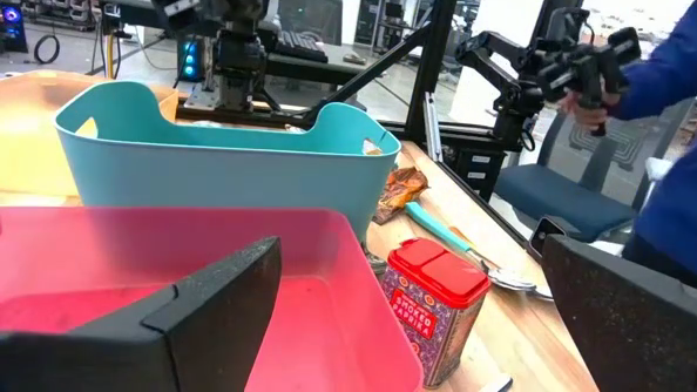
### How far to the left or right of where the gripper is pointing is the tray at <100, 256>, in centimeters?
Left by 21.9 centimeters.

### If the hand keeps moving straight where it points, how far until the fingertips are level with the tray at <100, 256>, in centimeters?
About 14.9 centimeters.

